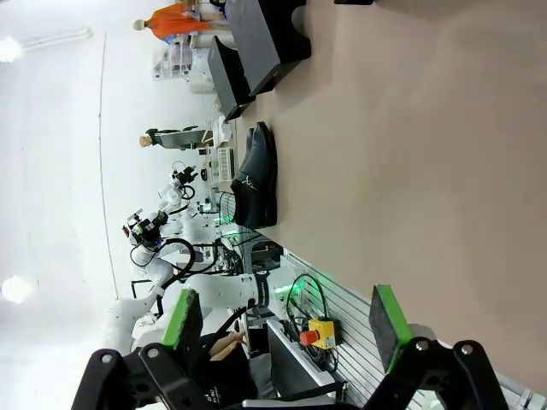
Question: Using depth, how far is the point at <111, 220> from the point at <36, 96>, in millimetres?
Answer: I get 2919 millimetres.

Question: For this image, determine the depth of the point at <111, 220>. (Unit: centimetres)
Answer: The point at <111, 220> sits about 481 centimetres away.

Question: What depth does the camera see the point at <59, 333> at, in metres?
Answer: Approximately 4.47 metres.

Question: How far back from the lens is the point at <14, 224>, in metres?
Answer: I'd estimate 4.25 metres.

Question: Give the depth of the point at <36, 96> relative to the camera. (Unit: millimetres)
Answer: It's about 4303 millimetres away.

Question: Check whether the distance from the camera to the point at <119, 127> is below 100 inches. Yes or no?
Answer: no

